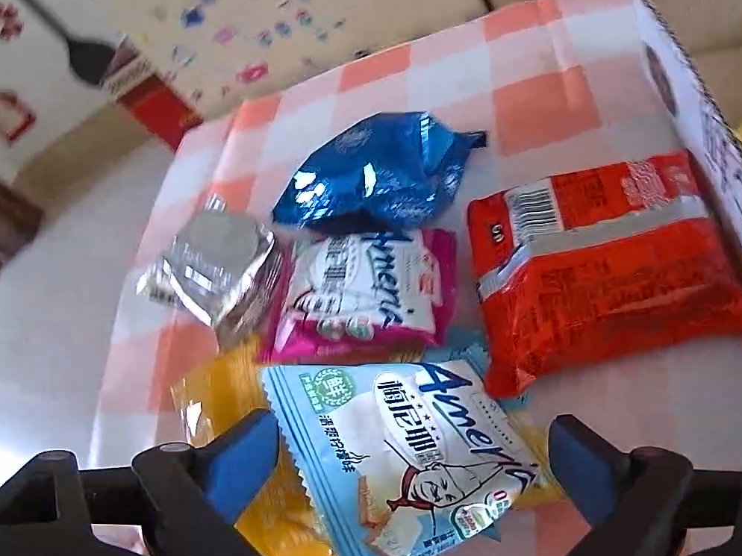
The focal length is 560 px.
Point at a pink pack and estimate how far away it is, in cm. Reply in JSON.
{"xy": [365, 297], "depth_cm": 22.3}
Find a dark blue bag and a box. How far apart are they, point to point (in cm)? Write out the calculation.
Dark blue bag: pixel (376, 177), depth ≈ 22.7 cm
Box: pixel (728, 200), depth ≈ 17.1 cm
Gap across the image ≈ 12.7 cm
Depth gap = 22.7 - 17.1 = 5.6 cm
Total distance = √(gap across the image² + depth gap²) = √(12.7² + 5.6²) = 13.9 cm
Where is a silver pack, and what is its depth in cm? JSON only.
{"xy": [212, 267], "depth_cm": 28.3}
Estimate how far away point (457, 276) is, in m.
0.24
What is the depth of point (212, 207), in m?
0.32
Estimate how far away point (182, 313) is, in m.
0.31
